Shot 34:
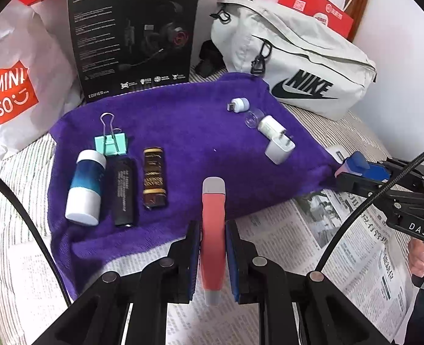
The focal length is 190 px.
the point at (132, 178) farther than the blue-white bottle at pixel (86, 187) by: 3.9 cm
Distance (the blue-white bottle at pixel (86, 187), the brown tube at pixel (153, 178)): 7.2 cm
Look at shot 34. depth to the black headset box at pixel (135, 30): 21.4 cm
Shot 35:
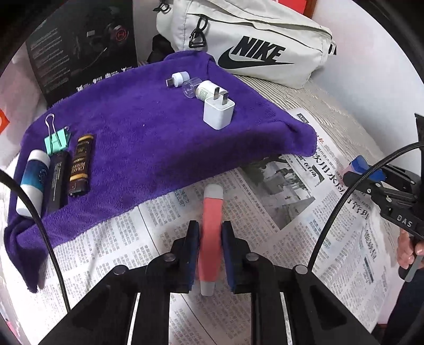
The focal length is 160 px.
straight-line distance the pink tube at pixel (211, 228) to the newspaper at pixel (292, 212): 8.1 cm
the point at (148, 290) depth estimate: 5.4 cm
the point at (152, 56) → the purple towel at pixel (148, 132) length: 25.8 cm
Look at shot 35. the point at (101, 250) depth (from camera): 10.8 cm
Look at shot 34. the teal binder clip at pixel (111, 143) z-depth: 20.6 cm
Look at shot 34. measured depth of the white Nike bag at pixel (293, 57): 26.4 cm
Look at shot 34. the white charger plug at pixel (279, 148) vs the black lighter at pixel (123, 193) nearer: the black lighter
